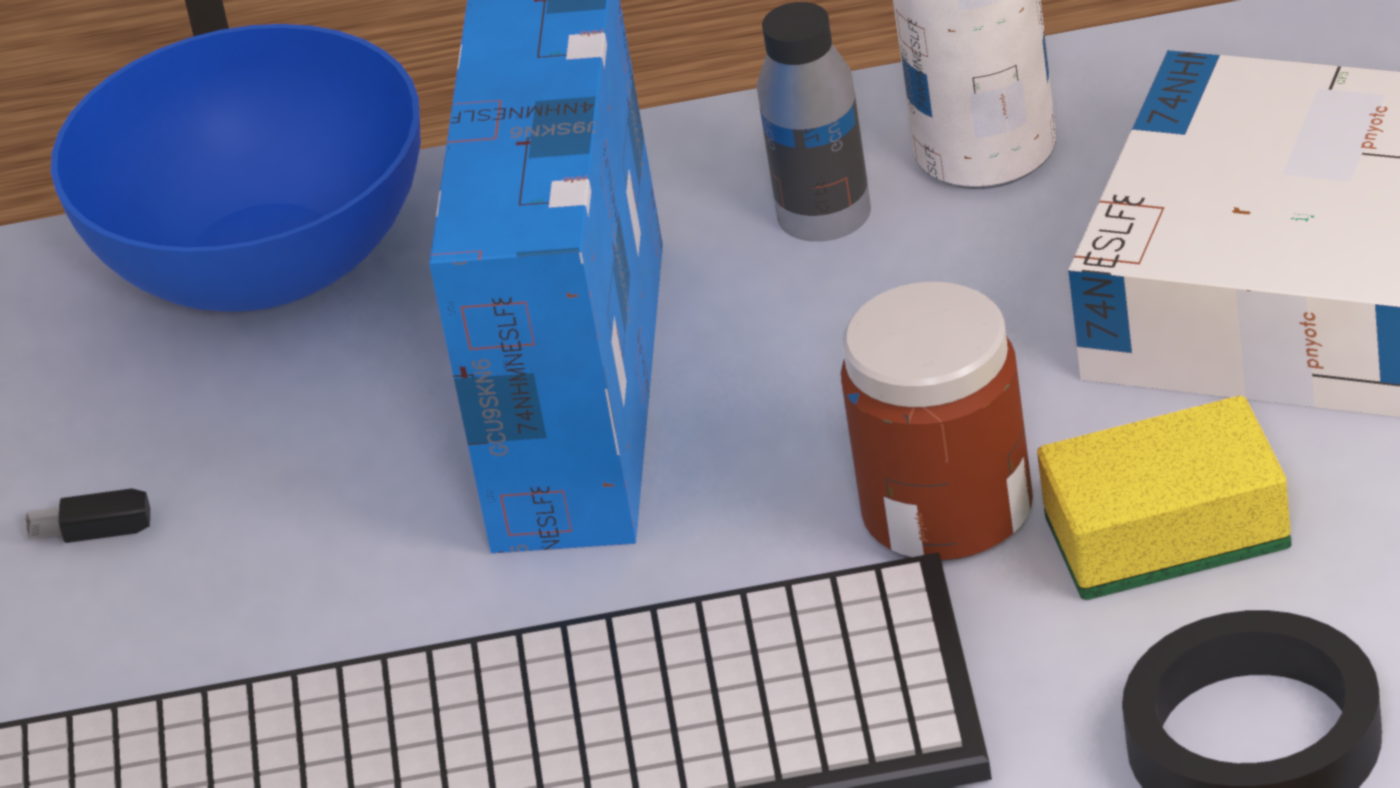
Judging from the image, how far is pixel column 559, row 386 from the jar @ column 935, row 421?
~0.16 m
Judging from the image, how far is the plug @ column 92, row 516 from the box @ column 549, row 271?
~0.27 m
Judging from the image, how far is pixel column 565, row 469 from pixel column 1289, row 773?
~0.35 m
Judging from the image, how far is pixel column 1291, row 784 from pixel column 360, row 746?
~0.38 m
Judging from the image, how far is pixel column 407, row 176 from pixel column 262, row 71?
~0.13 m
Quick one: depth of pixel column 565, row 469?
~2.23 m
How far away does the jar @ column 935, row 421 sit from the point where this was shot?
~2.17 m
